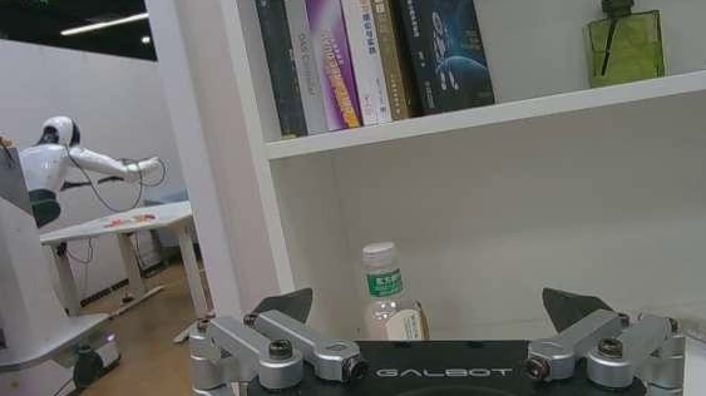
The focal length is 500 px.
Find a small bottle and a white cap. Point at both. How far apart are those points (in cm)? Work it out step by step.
Small bottle: at (394, 316), depth ≈ 57.3 cm
White cap: at (378, 253), depth ≈ 57.8 cm
Gap in the image plane ≈ 7.5 cm
Depth gap = 57.8 - 57.3 = 0.5 cm
Straight-line distance = √(gap in the image plane² + depth gap²) = √(7.5² + 0.5²) = 7.5 cm
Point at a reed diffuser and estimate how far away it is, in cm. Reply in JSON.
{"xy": [625, 40], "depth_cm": 66.8}
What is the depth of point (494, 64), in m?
0.726
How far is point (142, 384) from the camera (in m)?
2.512
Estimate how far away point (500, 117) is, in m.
0.498
